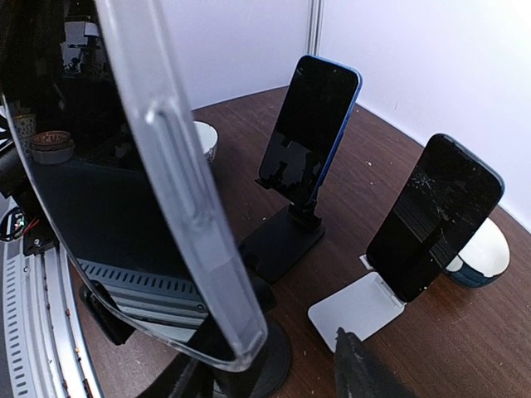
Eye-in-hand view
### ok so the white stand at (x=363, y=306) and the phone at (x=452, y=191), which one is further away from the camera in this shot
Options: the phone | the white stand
the white stand

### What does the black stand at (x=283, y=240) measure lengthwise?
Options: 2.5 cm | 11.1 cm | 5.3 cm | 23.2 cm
11.1 cm

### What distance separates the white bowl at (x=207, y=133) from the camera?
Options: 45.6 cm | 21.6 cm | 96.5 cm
45.6 cm

